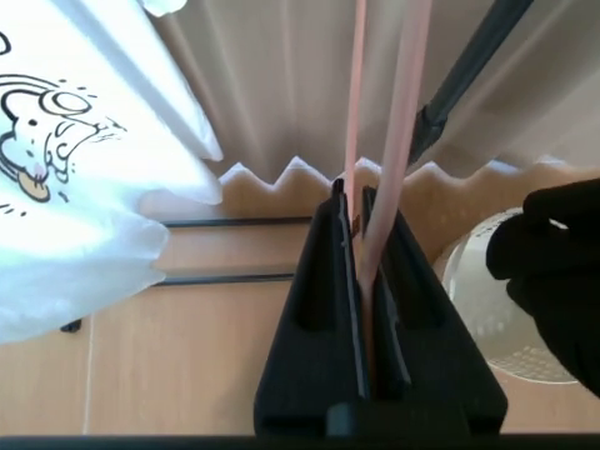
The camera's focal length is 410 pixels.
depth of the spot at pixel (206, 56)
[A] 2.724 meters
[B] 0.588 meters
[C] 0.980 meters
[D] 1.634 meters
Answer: B
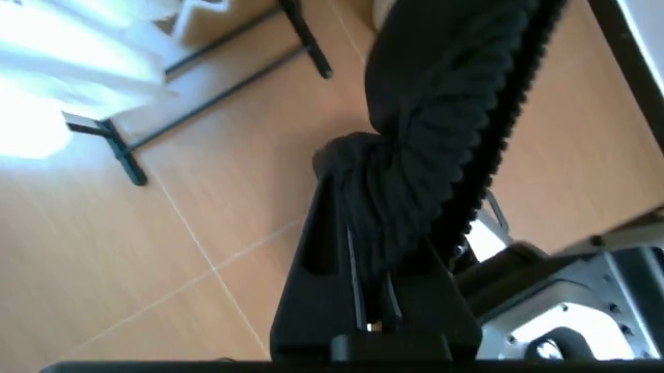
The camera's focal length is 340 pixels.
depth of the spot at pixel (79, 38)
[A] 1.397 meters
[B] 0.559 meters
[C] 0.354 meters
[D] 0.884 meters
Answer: B
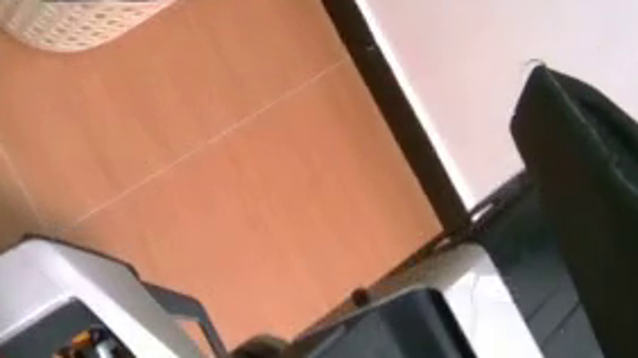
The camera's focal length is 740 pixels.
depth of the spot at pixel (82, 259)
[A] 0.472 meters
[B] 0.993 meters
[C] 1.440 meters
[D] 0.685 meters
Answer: B
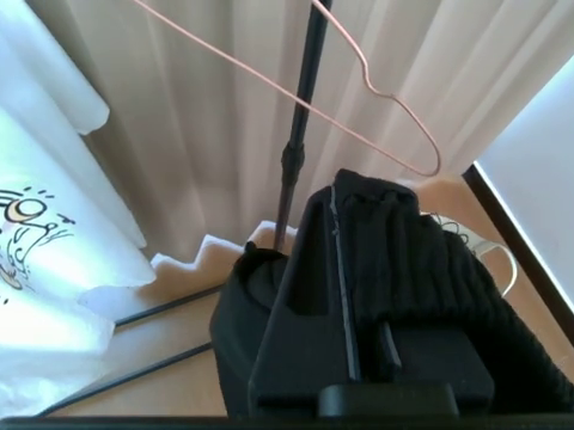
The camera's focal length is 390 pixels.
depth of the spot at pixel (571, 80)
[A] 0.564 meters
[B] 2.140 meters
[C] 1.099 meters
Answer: C
